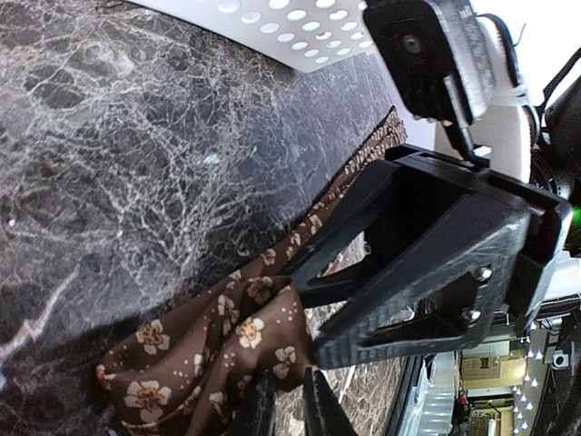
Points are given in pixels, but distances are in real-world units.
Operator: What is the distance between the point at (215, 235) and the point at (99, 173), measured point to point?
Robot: approximately 5.0 cm
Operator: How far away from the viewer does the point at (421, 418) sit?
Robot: approximately 33.3 cm
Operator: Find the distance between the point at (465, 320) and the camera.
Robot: approximately 10.3 cm
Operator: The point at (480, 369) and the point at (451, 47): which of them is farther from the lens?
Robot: the point at (480, 369)
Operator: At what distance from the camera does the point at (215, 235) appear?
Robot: approximately 11.6 cm
